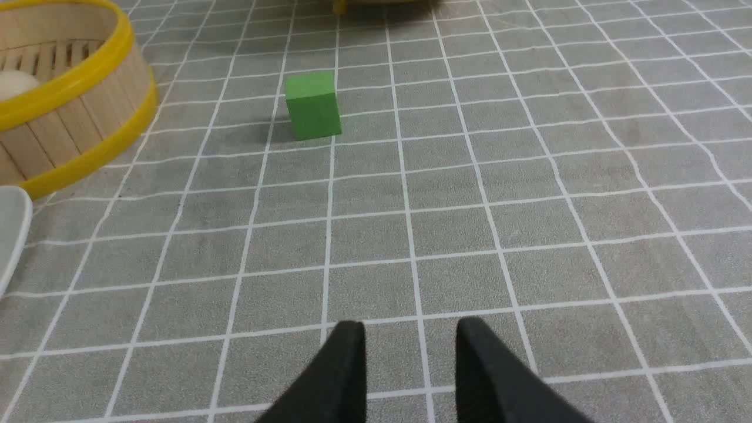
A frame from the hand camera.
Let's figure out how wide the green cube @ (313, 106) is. 3.7cm
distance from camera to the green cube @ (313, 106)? 39.3cm
